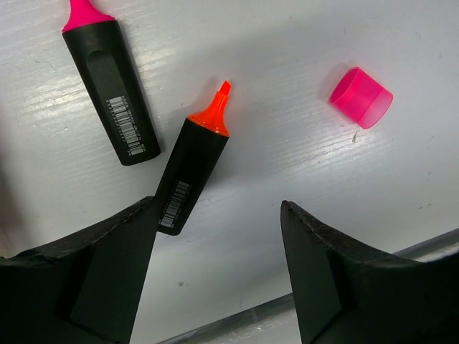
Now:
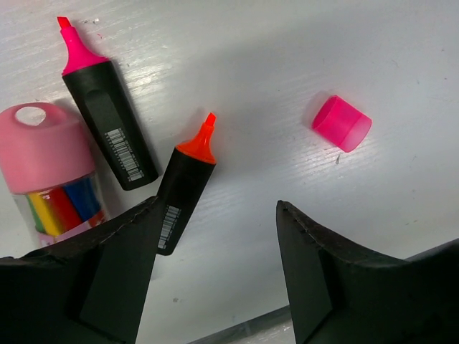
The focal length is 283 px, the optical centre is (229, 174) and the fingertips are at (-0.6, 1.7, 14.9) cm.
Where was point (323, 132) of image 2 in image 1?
[341, 107]
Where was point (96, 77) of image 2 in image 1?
[100, 37]
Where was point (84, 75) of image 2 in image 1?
[86, 33]
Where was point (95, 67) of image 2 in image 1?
[99, 25]
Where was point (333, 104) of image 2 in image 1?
[354, 76]
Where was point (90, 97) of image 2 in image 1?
[93, 58]
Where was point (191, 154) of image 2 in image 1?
[203, 125]
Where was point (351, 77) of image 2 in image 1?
[372, 49]
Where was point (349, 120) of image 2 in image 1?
[370, 95]
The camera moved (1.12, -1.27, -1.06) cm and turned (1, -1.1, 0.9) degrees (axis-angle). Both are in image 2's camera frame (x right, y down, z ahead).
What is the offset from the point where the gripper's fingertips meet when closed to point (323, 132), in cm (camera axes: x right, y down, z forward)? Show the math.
Match in image 1: (341, 107)
Lens distortion: small
Corrected for the turn = (341, 107) rotated by (-1, 1.1, -0.9) degrees = (346, 110)
Shift in x = 346 - 323 = 23 px
Pixels from centre = 346 - 229 = 117 px
Depth = (focal length × move right - pixels from centre × move ahead) / shift = (283 × 1.12 - 117 × (-1.06)) / 23 = (316.96 - (-124.02)) / 23 = 440.98 / 23 = 19.2 cm
Right of the camera = (x - centre x) × depth / focal length = (323 - 229) × 19.2 / 283 = 6.4 cm
Down from the camera = (y - centre y) × depth / focal length = (132 - 174) × 19.2 / 283 = -2.8 cm
From the fingertips = (right, down, depth) - fingertips = (6.4, -2.8, 19.2) - (-0.6, 1.7, 14.9) = (7.0, -4.5, 4.3) cm
If I closed now, would that point be between the fingertips? no
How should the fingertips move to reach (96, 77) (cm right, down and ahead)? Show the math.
Match in image 1: (100, 37)
Lens distortion: small
Corrected for the turn = (100, 37) rotated by (-1, 1.1, -0.9) degrees = (105, 46)
Shift in y = 46 - 77 = -31 px
Pixels from centre = 46 - 174 = -128 px
Depth = (focal length × move down - pixels from centre × move ahead) / shift = (283 × (-1.27) - (-128) × (-1.06)) / (-31) = (-359.41 - 135.68) / (-31) = -495.09 / (-31) = 16.0 cm
Right of the camera = (x - centre x) × depth / focal length = (96 - 229) × 16.0 / 283 = -7.5 cm
Down from the camera = (y - centre y) × depth / focal length = (77 - 174) × 16.0 / 283 = -5.5 cm
From the fingertips = (right, down, depth) - fingertips = (-7.5, -5.5, 16.0) - (-0.6, 1.7, 14.9) = (-6.9, -7.2, 1.1) cm
If I closed now, would that point be between the fingertips? no
